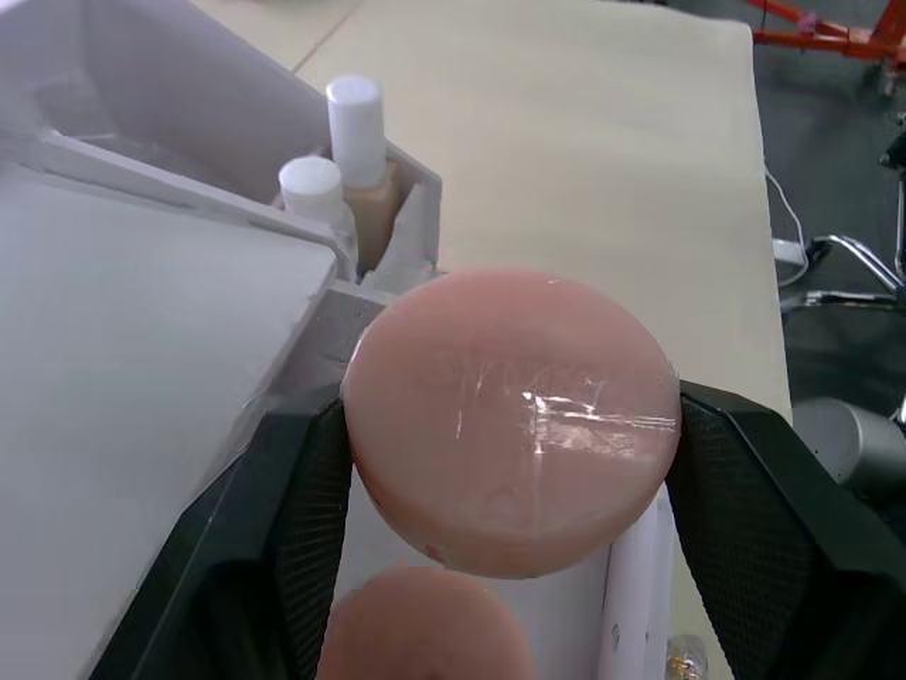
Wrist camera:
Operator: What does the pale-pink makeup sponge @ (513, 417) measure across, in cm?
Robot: It measures about 5.4 cm.
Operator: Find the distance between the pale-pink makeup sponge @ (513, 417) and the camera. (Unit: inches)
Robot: It's 3.4 in away.
